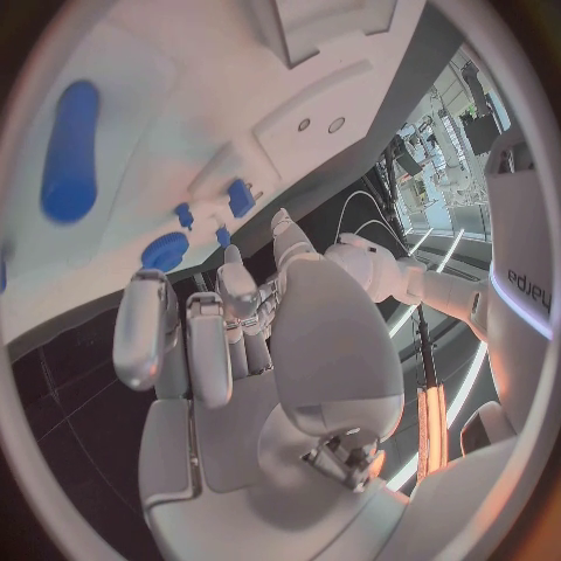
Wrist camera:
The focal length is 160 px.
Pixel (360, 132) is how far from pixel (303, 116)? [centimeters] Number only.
14.7
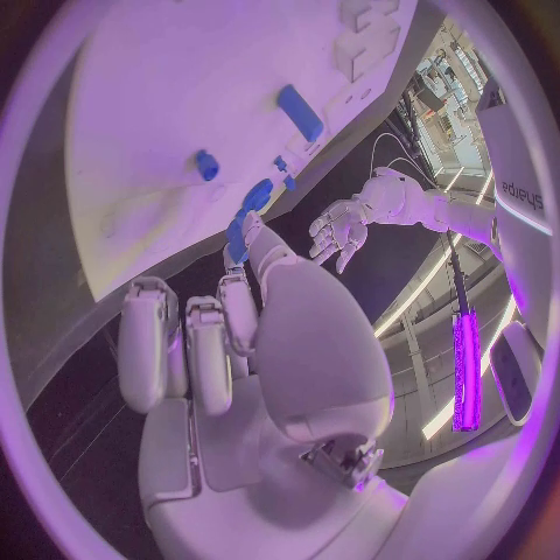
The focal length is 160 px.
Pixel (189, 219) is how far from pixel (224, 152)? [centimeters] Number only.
8.8
